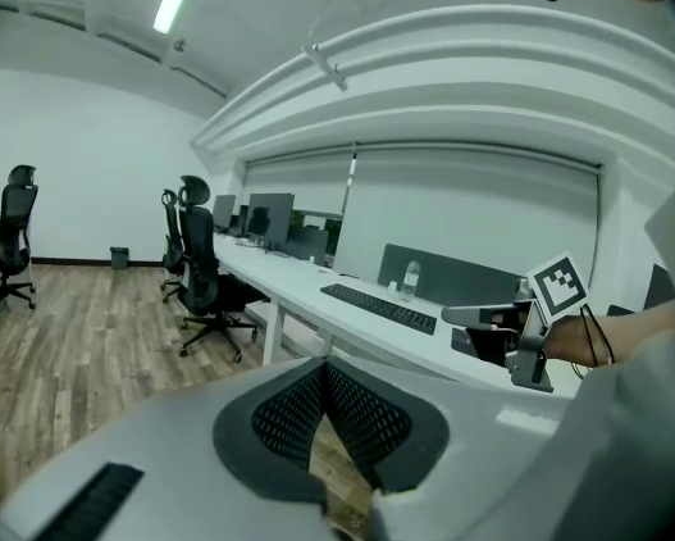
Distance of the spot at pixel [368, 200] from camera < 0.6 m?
no
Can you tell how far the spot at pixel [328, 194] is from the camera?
1.642 m
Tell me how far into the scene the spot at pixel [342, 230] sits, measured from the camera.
1.566 m
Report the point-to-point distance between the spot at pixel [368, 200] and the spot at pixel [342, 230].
0.316 m
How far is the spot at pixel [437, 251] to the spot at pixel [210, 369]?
1.661 m
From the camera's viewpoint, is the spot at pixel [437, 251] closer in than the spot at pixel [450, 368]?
no
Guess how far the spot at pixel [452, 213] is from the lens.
1.096 m
